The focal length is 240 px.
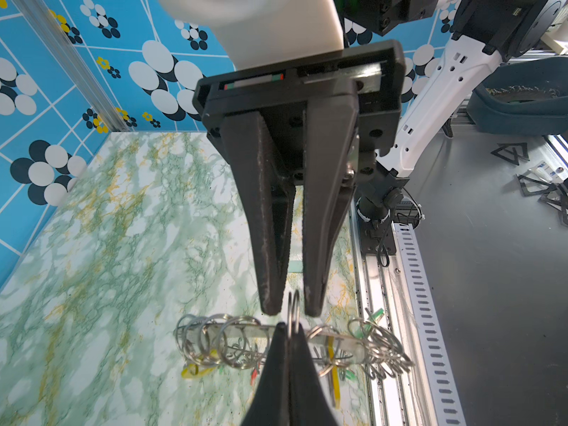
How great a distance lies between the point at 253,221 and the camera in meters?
0.095

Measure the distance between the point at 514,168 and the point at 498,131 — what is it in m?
0.118

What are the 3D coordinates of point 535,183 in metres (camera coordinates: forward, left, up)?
(0.550, -0.594, 0.065)

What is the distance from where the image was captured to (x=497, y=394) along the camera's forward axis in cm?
37.0

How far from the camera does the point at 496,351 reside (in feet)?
1.301

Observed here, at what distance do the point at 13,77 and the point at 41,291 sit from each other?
0.432 m

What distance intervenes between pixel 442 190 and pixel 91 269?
0.794 metres

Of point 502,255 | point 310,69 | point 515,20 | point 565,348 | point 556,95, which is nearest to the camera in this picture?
point 310,69

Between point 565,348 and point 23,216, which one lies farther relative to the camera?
point 23,216

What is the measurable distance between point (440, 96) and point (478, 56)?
5.6cm

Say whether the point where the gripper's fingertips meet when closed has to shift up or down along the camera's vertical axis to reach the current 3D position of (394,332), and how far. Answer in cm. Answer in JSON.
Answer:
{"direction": "down", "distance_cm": 14.6}

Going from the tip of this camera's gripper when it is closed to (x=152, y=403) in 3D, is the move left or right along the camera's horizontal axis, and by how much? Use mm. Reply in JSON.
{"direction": "left", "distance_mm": 204}

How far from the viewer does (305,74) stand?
10.0cm

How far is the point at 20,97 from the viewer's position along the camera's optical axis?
1.714ft

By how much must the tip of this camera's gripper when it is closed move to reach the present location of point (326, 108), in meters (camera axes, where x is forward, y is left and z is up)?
(-0.005, -0.016, 0.084)

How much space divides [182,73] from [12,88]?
1.151 ft

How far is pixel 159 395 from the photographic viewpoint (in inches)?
15.50

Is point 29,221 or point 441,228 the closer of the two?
point 441,228

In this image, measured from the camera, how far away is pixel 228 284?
475mm

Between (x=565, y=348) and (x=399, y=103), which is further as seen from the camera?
(x=565, y=348)

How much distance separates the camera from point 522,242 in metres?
0.485

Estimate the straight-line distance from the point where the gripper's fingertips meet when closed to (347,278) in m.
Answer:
0.399

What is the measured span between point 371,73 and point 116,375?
0.535 metres

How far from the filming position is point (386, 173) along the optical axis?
414 mm

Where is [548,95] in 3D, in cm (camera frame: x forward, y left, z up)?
(60.7, -70.7, 29.3)

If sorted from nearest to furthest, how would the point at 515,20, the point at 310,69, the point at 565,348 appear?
the point at 310,69
the point at 515,20
the point at 565,348

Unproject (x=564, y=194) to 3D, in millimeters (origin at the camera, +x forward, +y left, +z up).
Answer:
(528, -637, 40)
